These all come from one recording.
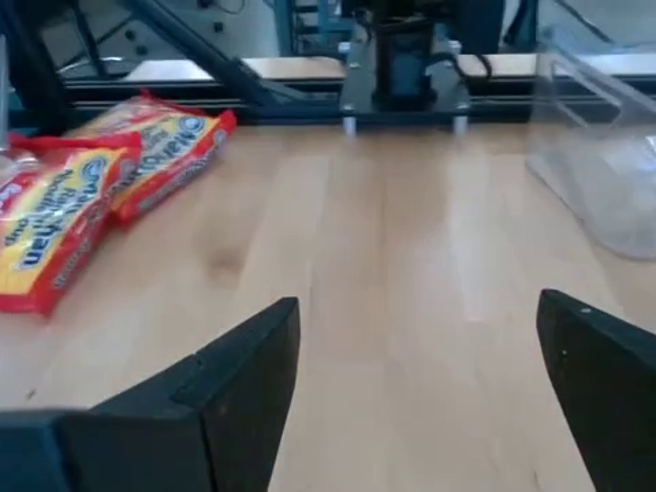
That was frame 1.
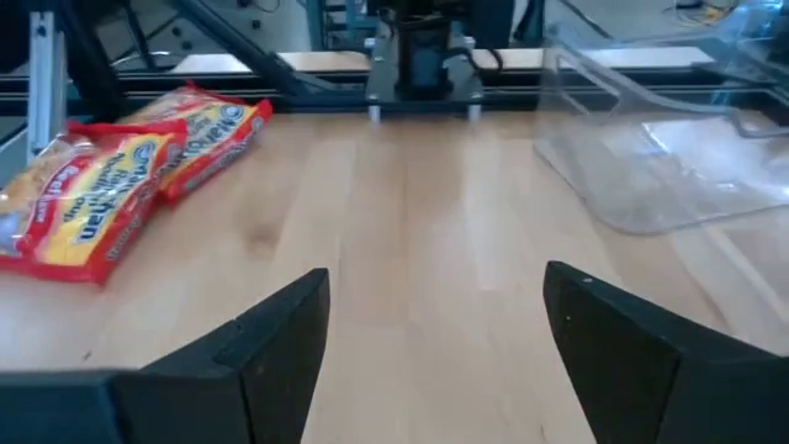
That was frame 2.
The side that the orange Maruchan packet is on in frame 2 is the left.
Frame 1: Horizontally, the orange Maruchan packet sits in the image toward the left.
